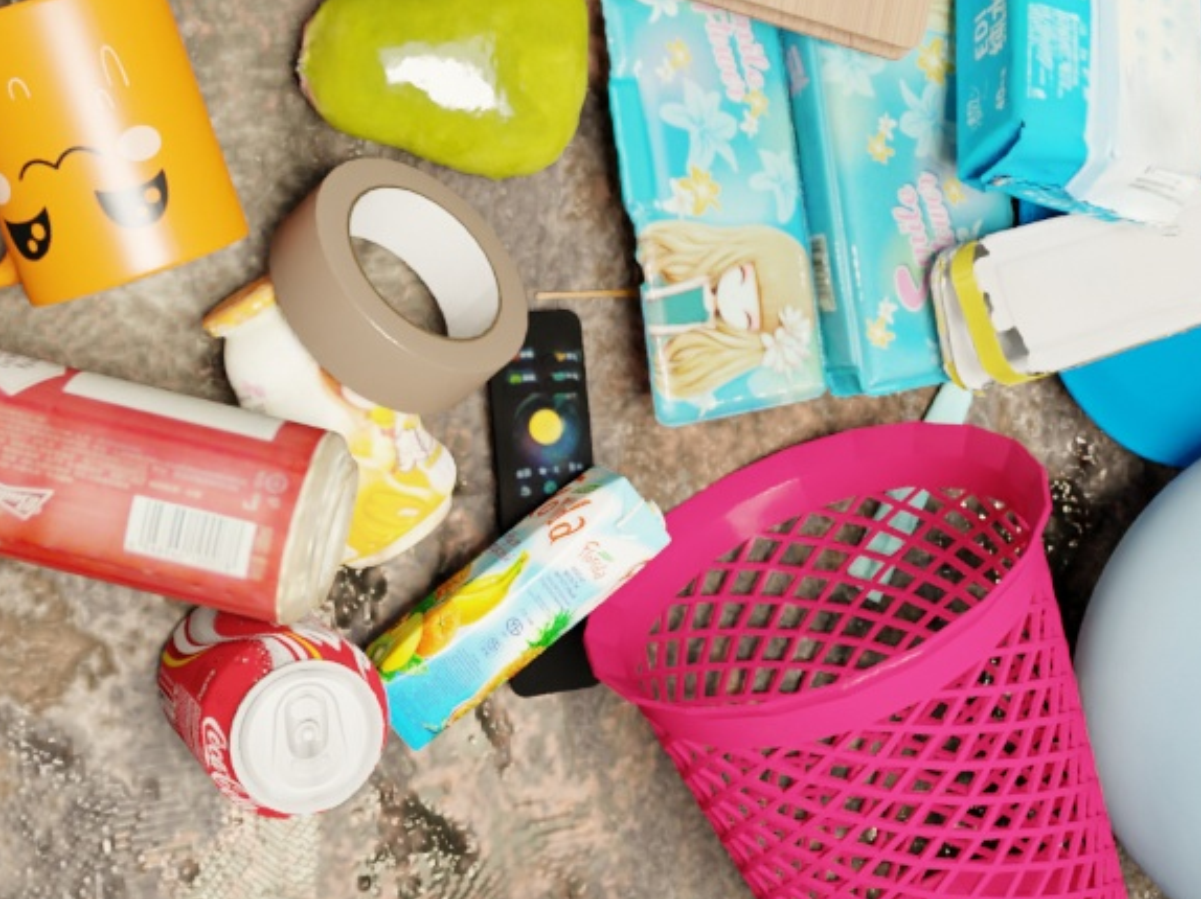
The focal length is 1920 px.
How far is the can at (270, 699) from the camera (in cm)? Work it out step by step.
Opposite edges: (163, 706), (386, 706)
Actual size ≈ 7.8 cm
Size in the image = 386 − 163 = 223 px
Distance = focal length × actual size ÷ size in the image = 1920 × 7.8 ÷ 223 = 67.2 cm
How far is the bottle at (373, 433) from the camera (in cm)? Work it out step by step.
Opposite edges: (244, 284), (416, 544)
Actual size ≈ 11.4 cm
Size in the image = √((416 − 244)² + (544 − 284)²) = 312 px
Distance = focal length × actual size ÷ size in the image = 1920 × 11.4 ÷ 312 = 70.2 cm
